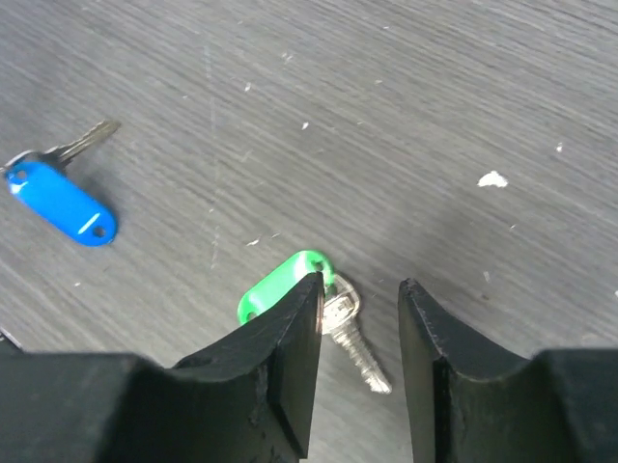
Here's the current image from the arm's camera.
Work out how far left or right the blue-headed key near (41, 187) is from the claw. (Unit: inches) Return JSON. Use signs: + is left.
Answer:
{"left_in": 5.6}
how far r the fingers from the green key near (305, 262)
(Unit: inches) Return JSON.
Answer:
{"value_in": 1.3}
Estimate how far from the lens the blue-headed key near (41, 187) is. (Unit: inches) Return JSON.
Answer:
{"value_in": 7.2}
